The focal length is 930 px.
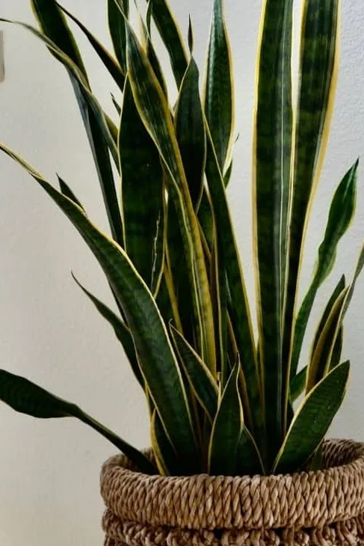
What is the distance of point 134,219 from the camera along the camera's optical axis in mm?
1157

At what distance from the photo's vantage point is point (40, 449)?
170cm

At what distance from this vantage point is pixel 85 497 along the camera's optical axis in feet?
5.40

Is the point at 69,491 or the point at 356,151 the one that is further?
the point at 69,491

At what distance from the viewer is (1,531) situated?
176cm

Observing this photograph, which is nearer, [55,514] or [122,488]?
[122,488]

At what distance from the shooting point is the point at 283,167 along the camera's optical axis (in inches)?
42.5

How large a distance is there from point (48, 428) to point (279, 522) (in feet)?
2.47

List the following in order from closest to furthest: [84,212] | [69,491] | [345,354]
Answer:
[84,212]
[345,354]
[69,491]

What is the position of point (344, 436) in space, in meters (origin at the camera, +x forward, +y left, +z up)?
(1.38, -0.24, -0.24)

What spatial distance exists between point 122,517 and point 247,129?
650 millimetres

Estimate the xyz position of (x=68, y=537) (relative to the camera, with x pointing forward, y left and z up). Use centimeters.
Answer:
(166, 20, -47)

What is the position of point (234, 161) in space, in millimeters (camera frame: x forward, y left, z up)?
(1488, -83, 177)

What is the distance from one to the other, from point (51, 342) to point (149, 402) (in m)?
0.56

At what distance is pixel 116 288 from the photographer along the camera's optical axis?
3.33ft

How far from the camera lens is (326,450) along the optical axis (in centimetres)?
128

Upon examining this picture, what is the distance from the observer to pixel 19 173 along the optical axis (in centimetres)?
175

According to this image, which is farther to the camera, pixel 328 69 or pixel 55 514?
pixel 55 514

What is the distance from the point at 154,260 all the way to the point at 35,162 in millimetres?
626

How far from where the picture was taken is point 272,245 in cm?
108

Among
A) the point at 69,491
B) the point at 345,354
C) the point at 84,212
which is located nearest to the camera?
the point at 84,212

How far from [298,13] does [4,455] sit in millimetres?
967

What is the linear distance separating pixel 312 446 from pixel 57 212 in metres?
0.77
